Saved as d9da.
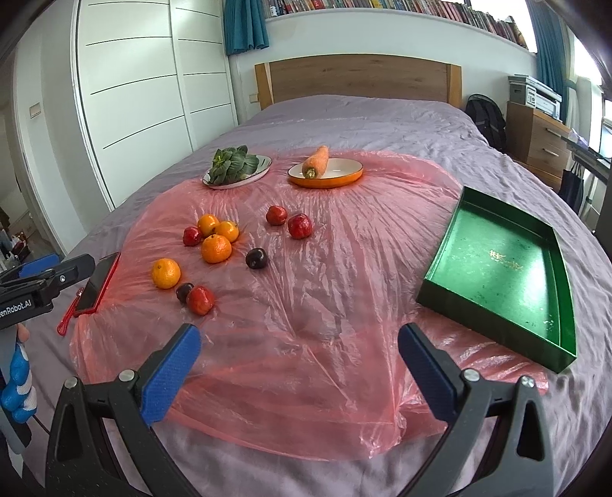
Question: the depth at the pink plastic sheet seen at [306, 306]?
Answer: Roughly 9.3 inches.

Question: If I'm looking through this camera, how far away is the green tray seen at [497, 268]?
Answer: Roughly 9.3 inches.

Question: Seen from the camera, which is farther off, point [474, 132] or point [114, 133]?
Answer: Point [474, 132].

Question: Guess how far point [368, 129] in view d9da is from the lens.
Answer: Roughly 33.6 inches.

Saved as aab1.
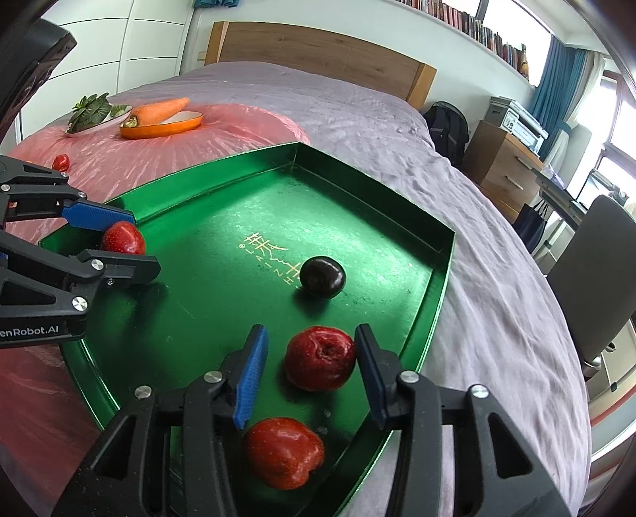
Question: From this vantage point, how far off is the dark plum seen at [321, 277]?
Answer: Roughly 5.7 inches.

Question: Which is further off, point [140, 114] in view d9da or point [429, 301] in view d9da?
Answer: Point [140, 114] in view d9da.

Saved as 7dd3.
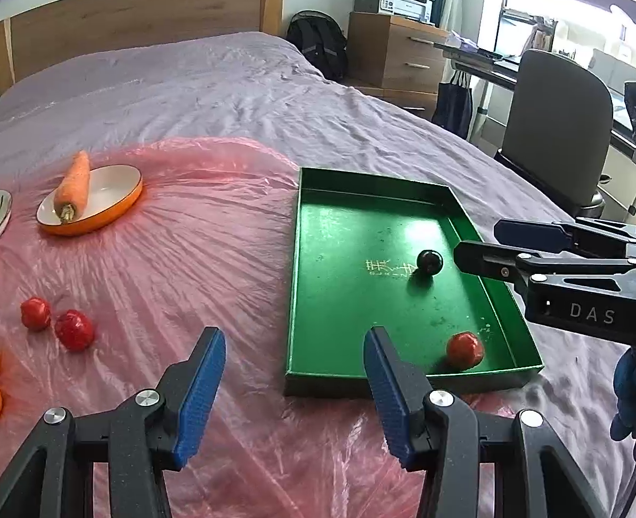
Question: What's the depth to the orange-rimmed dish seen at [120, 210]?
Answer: Roughly 13.9 inches.

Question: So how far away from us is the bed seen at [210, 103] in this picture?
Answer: Roughly 28.5 inches.

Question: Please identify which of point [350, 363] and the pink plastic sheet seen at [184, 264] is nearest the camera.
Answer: Point [350, 363].

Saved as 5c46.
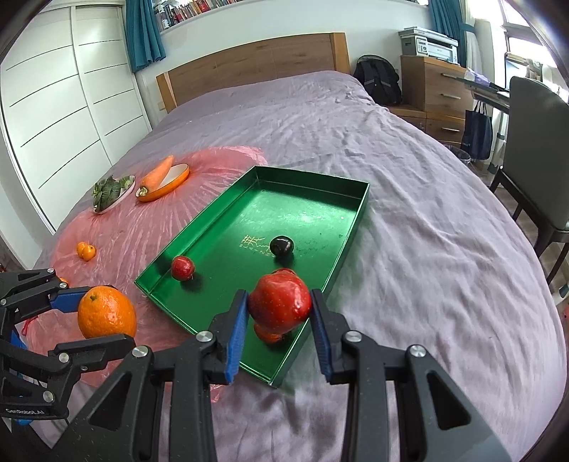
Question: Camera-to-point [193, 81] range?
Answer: Roughly 52.6 inches.

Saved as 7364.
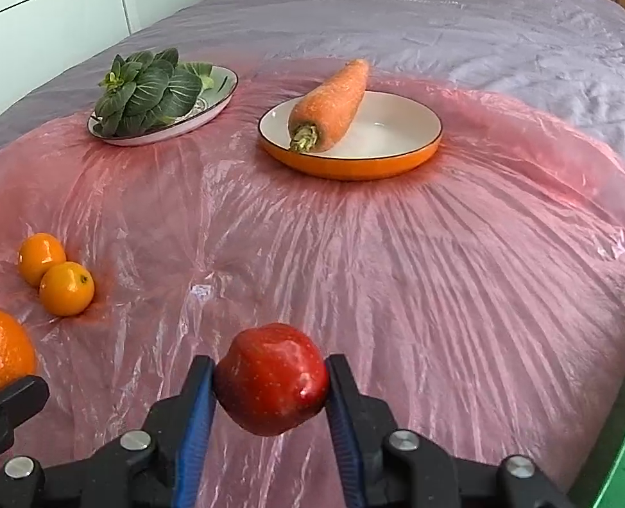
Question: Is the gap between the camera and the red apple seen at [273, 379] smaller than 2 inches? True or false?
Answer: False.

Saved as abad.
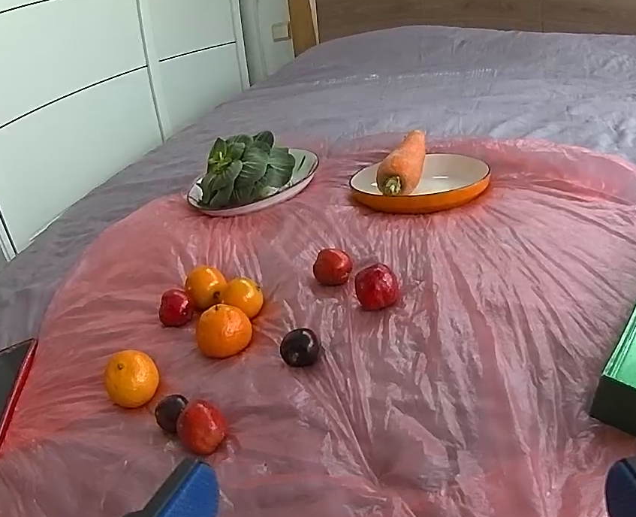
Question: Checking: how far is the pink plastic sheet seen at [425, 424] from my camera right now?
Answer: Roughly 9.6 inches.

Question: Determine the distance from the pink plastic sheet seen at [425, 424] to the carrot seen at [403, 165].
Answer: Roughly 13.3 inches.

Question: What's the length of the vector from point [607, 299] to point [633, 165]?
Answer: Roughly 10.3 inches.

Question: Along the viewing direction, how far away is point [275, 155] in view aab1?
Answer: Roughly 10.2 inches.

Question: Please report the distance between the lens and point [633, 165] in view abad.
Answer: Roughly 17.9 inches.

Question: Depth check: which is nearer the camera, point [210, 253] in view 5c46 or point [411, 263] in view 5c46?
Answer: Point [411, 263] in view 5c46.

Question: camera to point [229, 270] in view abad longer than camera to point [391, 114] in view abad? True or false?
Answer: False.

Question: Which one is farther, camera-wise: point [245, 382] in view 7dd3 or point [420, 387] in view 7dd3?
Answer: Point [245, 382] in view 7dd3.

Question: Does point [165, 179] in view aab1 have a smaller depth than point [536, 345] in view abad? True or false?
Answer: True.

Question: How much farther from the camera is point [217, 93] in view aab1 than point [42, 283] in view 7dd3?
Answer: 14.6 inches.

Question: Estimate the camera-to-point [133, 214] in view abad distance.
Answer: Roughly 21.6 inches.

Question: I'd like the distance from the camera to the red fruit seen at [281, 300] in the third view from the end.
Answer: Roughly 3.9 inches.

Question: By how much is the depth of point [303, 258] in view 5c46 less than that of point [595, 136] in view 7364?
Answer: 4.1 inches.

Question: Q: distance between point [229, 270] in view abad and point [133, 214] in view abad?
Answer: Roughly 7.5 inches.

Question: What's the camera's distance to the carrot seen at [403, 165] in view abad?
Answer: Roughly 20.3 inches.

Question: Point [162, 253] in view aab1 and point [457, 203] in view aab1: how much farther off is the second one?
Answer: Roughly 9.2 inches.

